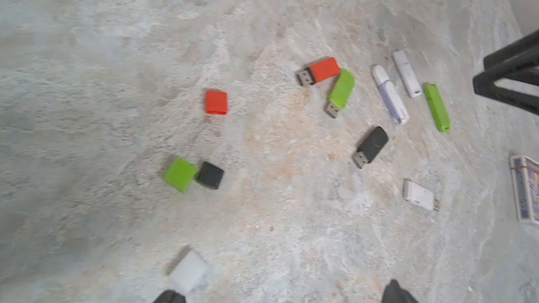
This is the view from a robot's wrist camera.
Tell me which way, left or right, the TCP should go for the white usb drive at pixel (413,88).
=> right
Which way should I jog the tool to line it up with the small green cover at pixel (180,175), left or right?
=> left
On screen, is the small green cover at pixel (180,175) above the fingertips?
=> yes
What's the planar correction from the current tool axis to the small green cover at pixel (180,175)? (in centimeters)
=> left 7.2 centimeters, down 3.7 centimeters
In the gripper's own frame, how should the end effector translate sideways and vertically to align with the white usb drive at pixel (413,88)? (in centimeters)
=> right 15.0 centimeters, down 4.7 centimeters
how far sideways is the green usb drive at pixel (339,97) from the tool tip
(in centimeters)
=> right 5.0 centimeters
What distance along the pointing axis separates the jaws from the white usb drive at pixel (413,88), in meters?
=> about 0.287 meters
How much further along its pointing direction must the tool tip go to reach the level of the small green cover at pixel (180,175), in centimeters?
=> about 11.1 centimeters
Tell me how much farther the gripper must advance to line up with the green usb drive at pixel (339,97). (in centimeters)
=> about 22.2 centimeters
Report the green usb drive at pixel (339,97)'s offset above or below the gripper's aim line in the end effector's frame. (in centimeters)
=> down 3.2 centimeters
